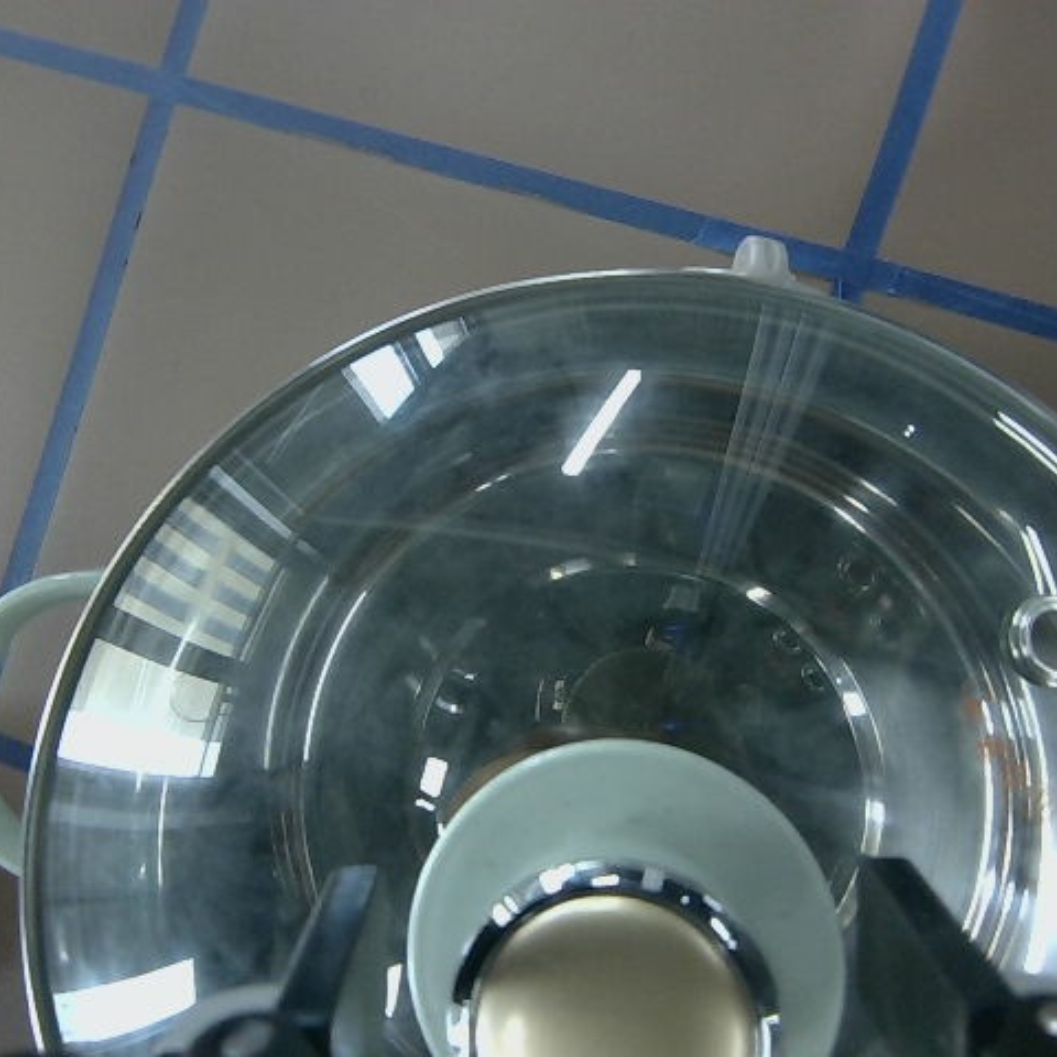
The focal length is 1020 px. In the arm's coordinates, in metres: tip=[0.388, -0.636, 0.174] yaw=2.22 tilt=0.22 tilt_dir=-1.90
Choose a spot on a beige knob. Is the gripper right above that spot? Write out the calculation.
Beige knob: pixel (606, 974)
Where the gripper would land: (617, 904)
Gap right in the image ≈ 0.000 m
Gap up in the image ≈ -0.004 m
Image right, in the arm's axes = (cos(yaw), sin(yaw)) = (cos(2.22), sin(2.22)) = (-0.605, 0.797)
Image up, in the arm's axes = (-sin(yaw), cos(yaw)) = (-0.797, -0.605)
Move = gap right × image right + gap up × image up = 0.000 × (-0.605, 0.797) + (-0.004) × (-0.797, -0.605) = (0.003, 0.002) m
New position = tip + move = (0.388, -0.636) + (0.003, 0.002) = (0.391, -0.634) m
Distance to move = √(0.003² + 0.002²) = 0.004 m
Lined up (within 0.02 m)? 0.004 < 0.02, so yes
